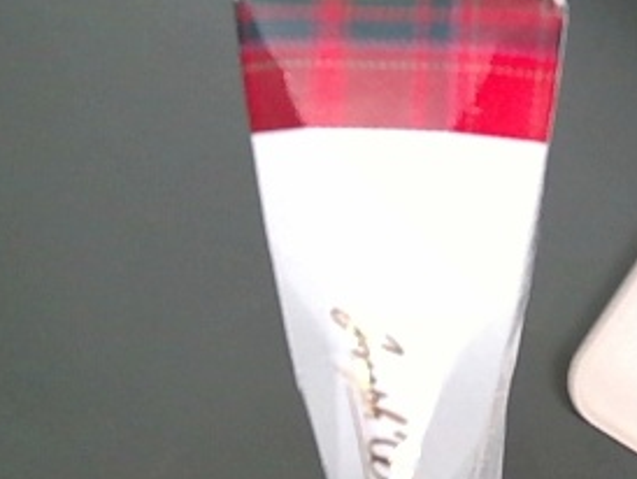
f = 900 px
depth of the surface at (161,215)
(in cm) Number only.
Answer:
59.5
depth of the surface at (124,15)
(in cm) Number only.
Answer:
58.8
depth of the surface at (349,229)
(in cm) Number only.
Answer:
12.2
depth of the surface at (296,229)
(in cm) Number only.
Answer:
12.4
depth of the surface at (87,342)
(in cm) Number only.
Answer:
60.9
depth of the surface at (340,268)
(in cm) Number only.
Answer:
12.1
Compute the norm of the vector from the surface at (161,215) to the surface at (568,154). (in cm) Number only.
Answer:
25.9
